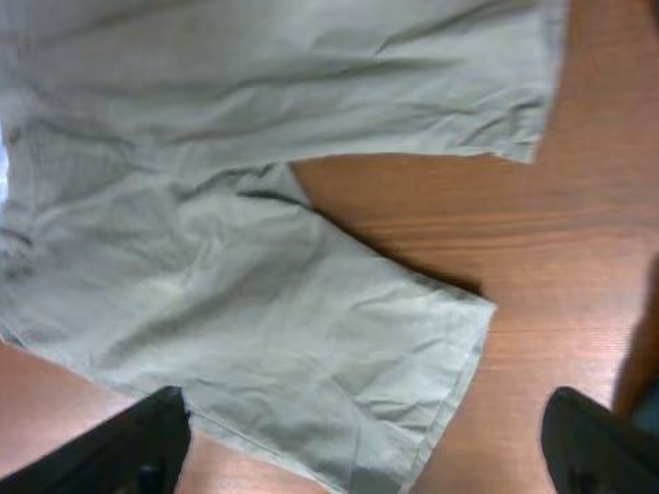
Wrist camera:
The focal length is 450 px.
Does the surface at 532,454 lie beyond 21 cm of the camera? Yes.
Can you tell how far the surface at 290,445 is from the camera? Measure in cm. 44.2
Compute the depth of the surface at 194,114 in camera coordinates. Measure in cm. 43.5
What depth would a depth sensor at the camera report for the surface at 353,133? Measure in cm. 38.6
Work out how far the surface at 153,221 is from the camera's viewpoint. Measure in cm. 46.6
